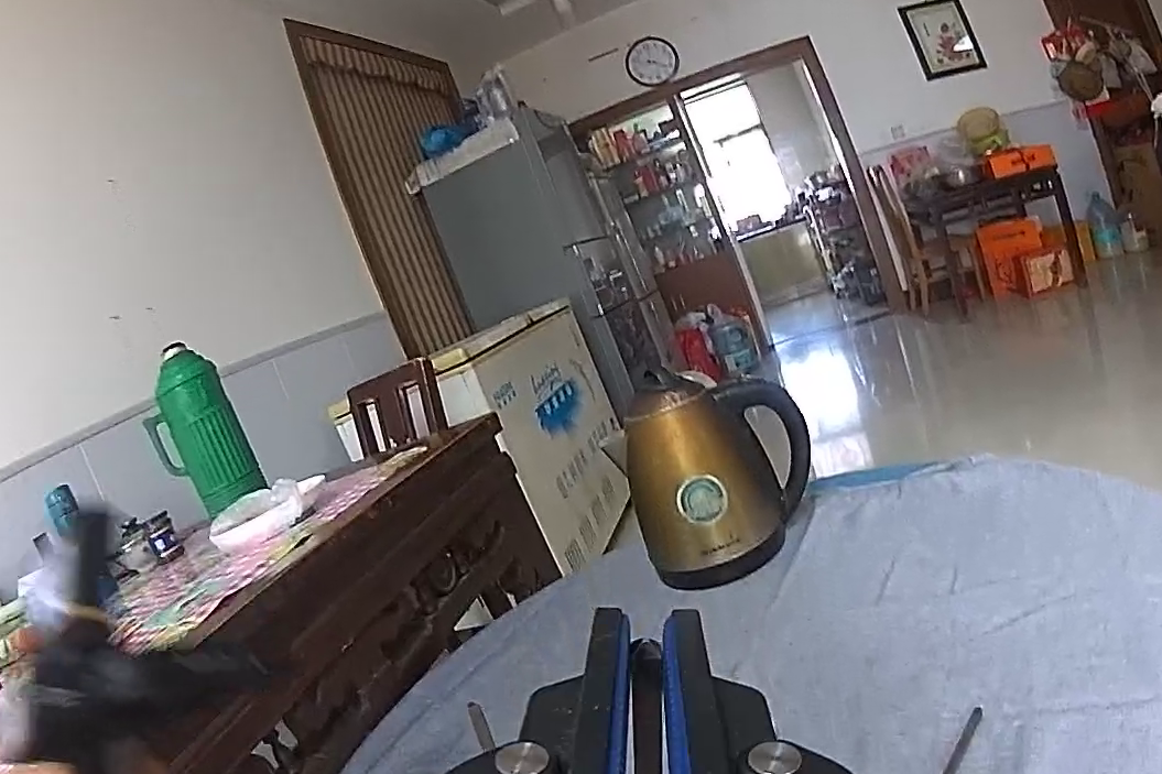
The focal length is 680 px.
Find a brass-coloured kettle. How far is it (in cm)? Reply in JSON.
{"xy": [714, 510], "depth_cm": 69.3}
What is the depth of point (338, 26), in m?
2.643
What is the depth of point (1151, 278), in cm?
295.7
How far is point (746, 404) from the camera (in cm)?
72.7
